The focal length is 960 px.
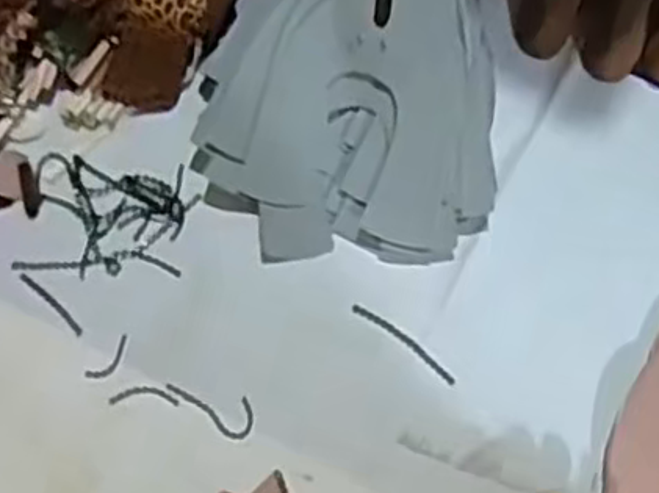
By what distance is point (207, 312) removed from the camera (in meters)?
0.67

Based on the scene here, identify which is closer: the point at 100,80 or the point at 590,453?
the point at 590,453

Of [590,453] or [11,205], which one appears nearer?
[590,453]

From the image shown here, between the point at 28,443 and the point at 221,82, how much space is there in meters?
0.28

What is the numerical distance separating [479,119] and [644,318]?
0.18 m

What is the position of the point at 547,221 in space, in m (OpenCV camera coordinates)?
(0.157, -0.018, 0.687)

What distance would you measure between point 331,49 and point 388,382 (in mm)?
235

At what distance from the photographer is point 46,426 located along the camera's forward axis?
2.129ft

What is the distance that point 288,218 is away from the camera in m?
0.69

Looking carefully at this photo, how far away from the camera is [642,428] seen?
2.080 ft

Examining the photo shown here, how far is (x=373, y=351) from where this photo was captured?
65.9 cm

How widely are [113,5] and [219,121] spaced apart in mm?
102

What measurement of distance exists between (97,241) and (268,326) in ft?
0.44

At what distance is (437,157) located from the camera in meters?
0.65

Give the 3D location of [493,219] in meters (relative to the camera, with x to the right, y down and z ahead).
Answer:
(0.118, -0.019, 0.686)

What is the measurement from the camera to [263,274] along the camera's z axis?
26.79 inches

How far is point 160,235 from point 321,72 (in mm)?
161

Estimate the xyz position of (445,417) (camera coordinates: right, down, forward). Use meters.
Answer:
(0.078, 0.115, 0.640)

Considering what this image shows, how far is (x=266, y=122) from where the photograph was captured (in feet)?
2.25

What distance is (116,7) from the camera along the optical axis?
0.68 metres
